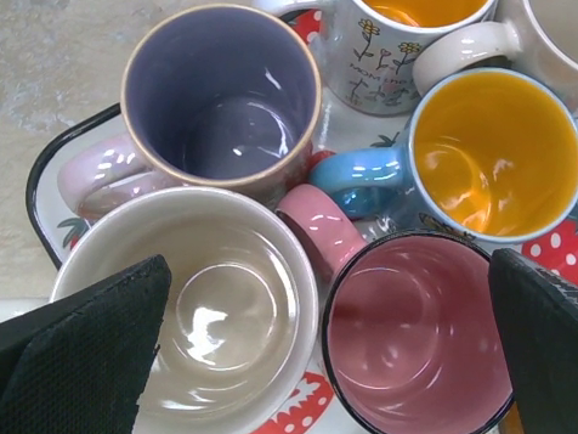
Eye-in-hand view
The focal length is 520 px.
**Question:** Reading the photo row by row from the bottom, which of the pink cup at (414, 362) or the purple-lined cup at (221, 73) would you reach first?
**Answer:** the pink cup

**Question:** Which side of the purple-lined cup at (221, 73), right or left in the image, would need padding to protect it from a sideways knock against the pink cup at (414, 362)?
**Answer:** right

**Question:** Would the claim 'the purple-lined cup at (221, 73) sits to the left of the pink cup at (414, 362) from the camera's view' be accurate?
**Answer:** yes

